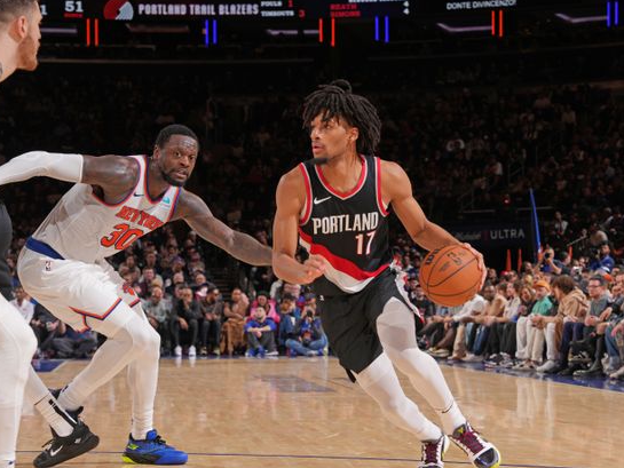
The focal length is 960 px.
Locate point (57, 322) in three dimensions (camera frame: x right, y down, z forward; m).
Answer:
(-4.32, 1.50, 16.35)

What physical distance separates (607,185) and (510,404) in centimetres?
1502

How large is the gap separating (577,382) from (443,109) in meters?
17.4

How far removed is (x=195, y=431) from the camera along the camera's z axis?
20.5ft

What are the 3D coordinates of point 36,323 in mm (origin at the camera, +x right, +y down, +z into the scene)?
(-4701, 1524, 16390)

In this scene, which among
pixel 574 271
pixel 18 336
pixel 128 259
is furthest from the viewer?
pixel 128 259

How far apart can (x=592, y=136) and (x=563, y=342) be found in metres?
13.7

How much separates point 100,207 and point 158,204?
300mm

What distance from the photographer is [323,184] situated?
4677 millimetres

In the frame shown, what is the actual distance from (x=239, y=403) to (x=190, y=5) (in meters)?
19.6

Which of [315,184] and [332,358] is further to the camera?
[332,358]

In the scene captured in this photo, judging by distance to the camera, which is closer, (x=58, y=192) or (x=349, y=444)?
(x=349, y=444)

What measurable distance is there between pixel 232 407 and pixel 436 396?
3.43 m

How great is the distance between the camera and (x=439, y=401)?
4614 millimetres

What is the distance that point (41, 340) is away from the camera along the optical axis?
1644 centimetres

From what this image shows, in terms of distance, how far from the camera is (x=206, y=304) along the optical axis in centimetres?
1760

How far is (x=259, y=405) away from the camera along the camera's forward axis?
7928mm

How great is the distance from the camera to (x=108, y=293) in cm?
498

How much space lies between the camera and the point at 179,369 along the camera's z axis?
43.5 ft

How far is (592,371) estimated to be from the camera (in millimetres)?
11490

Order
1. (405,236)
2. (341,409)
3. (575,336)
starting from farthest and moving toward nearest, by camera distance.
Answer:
(405,236)
(575,336)
(341,409)

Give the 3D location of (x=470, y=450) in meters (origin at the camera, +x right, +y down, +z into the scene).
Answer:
(0.75, 1.02, 4.47)

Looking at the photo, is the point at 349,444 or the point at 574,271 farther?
the point at 574,271
